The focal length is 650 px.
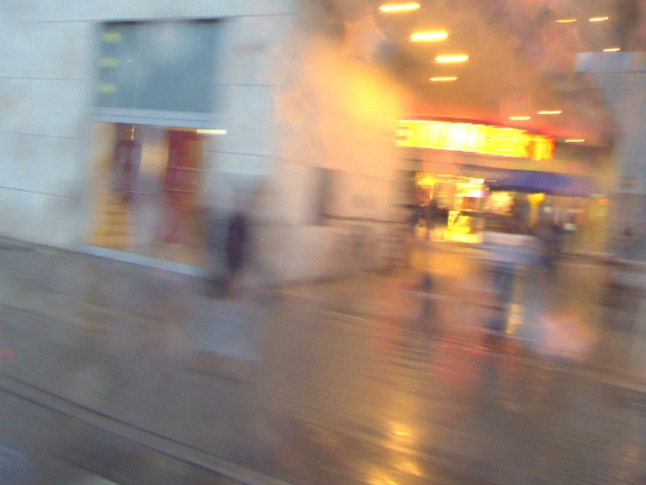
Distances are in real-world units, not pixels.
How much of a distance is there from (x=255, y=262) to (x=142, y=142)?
5036 millimetres

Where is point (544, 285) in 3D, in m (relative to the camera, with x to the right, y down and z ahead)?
(2.63, 0.48, 8.23)

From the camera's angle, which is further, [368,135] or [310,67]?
[368,135]

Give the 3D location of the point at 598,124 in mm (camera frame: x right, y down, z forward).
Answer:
(8406, -3516, 21056)

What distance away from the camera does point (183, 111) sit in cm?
929

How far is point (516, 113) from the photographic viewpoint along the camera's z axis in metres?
19.0

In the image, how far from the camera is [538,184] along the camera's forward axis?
26.3 ft

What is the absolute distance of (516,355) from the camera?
7553 mm

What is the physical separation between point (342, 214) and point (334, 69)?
7.94 feet

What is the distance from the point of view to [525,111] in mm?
18503

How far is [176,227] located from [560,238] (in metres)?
4.95

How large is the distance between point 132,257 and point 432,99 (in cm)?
1079

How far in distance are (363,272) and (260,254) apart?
21.7 feet

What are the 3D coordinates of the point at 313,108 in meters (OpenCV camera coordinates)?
(-0.15, -1.94, 9.77)

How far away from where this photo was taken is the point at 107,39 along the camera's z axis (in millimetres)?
9877

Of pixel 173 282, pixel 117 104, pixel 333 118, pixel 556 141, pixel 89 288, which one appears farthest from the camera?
pixel 556 141

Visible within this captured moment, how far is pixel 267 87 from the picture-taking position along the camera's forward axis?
865 cm

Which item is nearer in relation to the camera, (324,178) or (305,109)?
(305,109)

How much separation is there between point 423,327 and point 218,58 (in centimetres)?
447

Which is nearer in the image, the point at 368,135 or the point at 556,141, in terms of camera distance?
the point at 368,135

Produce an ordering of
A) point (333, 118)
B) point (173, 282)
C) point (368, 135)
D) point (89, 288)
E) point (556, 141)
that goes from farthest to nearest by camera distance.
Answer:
point (556, 141) > point (368, 135) > point (333, 118) > point (173, 282) > point (89, 288)

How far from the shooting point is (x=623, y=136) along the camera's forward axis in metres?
24.4

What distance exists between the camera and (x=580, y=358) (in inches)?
312
